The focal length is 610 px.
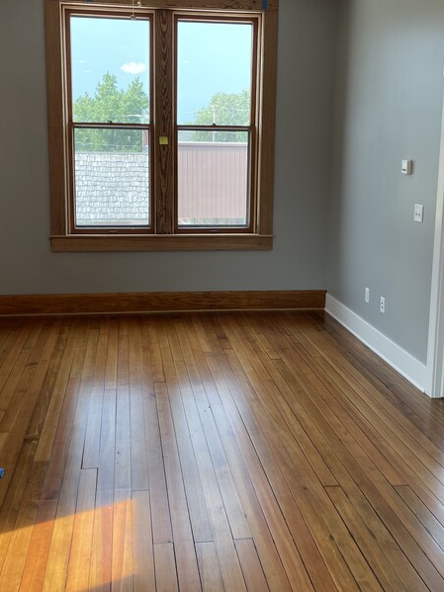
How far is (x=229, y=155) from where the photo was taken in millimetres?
5590

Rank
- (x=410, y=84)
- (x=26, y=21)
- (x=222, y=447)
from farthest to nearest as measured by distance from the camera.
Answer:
1. (x=26, y=21)
2. (x=410, y=84)
3. (x=222, y=447)

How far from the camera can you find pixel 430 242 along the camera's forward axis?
3904 mm

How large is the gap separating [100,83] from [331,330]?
298 centimetres

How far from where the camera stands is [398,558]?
7.90ft

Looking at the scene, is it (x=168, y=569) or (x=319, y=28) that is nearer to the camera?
(x=168, y=569)

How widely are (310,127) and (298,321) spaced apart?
180 cm

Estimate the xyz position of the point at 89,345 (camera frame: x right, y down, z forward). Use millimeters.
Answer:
(-1041, 383, 4792)

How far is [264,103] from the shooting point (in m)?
5.40

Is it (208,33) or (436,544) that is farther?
(208,33)

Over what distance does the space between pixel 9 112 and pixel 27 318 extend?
1.82 metres

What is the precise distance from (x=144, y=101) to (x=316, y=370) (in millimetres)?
2830

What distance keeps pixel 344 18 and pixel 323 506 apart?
4.22m

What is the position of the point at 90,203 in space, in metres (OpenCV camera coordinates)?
(-1.20, -0.85, 5.47)

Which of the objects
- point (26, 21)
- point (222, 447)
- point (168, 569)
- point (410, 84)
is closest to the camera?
point (168, 569)

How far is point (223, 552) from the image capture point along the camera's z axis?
241cm

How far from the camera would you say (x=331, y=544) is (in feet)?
8.15

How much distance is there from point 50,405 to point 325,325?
2640 mm

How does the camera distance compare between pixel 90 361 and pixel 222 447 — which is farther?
pixel 90 361

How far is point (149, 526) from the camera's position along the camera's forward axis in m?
2.57

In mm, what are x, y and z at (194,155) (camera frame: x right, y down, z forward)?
(-256, -1304, 5536)

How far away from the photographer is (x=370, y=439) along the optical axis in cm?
336

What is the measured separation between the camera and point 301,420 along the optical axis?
3566mm
